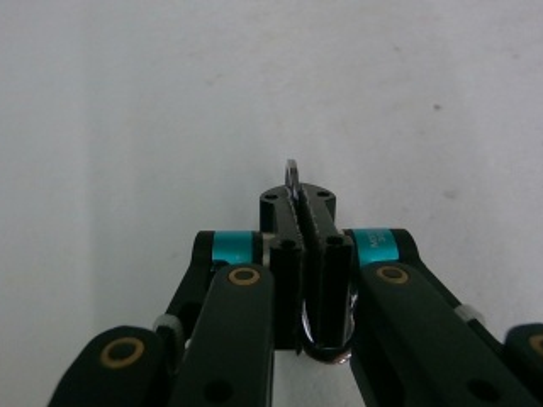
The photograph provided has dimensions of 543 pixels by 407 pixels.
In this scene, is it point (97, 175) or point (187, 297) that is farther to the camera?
point (97, 175)

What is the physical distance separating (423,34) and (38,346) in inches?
6.93

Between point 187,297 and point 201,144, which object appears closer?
point 187,297

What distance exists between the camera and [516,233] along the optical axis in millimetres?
120

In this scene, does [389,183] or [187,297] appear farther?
[389,183]

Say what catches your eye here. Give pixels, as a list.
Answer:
- thin metal ring (292,172)

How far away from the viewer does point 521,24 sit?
0.456ft

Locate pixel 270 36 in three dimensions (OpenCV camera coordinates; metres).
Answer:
(-0.001, -0.065, 0.144)

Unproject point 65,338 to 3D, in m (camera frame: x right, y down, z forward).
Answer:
(-0.069, 0.045, 0.119)

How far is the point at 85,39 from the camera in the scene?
0.489ft

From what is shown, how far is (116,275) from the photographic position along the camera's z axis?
0.124 meters

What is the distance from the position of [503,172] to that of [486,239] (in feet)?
0.080

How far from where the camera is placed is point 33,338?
120 millimetres

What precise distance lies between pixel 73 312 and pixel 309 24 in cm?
13.6

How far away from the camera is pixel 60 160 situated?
136mm

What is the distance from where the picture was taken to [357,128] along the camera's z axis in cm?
13.2

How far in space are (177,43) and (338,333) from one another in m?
0.124

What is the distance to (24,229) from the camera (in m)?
0.130
